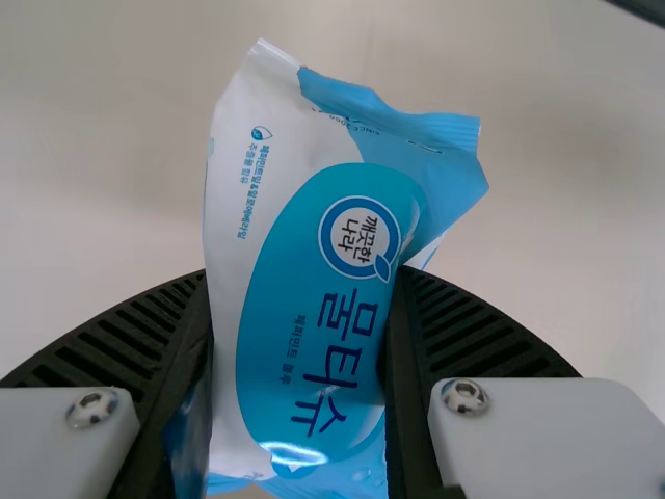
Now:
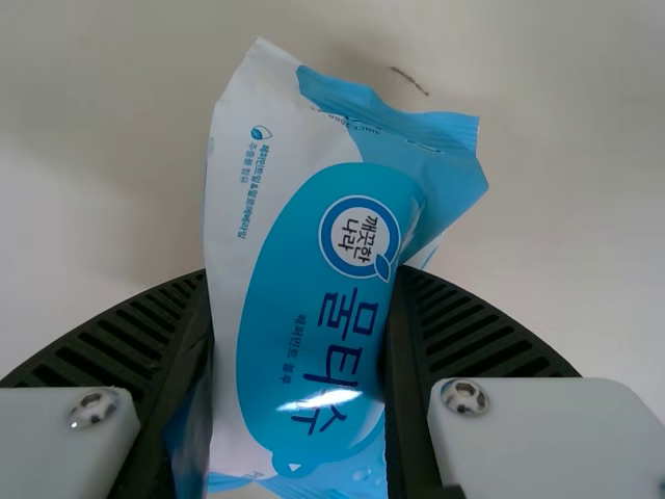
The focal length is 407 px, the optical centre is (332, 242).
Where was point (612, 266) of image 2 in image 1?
[524, 271]
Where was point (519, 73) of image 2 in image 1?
hidden
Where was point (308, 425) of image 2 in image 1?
moved
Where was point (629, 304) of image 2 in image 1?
[542, 293]
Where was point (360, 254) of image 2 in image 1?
moved
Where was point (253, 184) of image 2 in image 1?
moved
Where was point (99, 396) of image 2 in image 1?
on the gripper
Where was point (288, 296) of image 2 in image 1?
moved
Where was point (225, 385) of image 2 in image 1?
moved
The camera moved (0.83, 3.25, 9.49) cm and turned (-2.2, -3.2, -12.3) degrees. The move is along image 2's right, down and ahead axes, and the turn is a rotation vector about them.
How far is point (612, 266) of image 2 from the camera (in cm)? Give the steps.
Match in image 1: (524, 271)
Lens distortion: small
With the camera's turn undone = (524, 271) rotated by (2.2, 3.2, 12.3) degrees = (542, 300)
Shift in x = 542 - 612 = -70 px
Pixels from centre = 542 - 332 = 210 px
Depth = (focal length * move right - pixels from centre * move ahead) / shift = (407 * 0.83 - 210 * 9.49) / (-70) = (337.81 - 1992.9) / (-70) = -1655.09 / (-70) = 23.6 cm
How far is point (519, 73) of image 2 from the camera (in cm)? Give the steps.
Match in image 1: hidden, so can't triangulate
Depth ~ 19.5 cm
